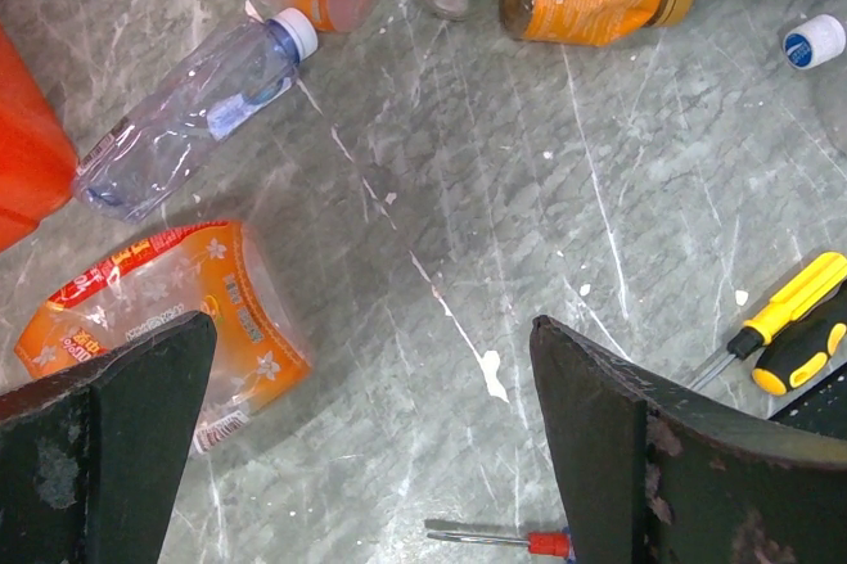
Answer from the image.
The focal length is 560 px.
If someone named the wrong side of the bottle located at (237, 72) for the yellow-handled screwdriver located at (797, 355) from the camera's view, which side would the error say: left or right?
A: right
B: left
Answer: B
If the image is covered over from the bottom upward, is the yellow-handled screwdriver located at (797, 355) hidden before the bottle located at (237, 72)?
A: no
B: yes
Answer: B
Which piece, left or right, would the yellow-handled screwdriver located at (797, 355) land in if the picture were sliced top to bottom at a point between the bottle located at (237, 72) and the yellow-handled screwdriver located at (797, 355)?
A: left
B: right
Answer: B
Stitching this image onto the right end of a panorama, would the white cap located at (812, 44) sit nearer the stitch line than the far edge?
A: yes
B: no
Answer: B
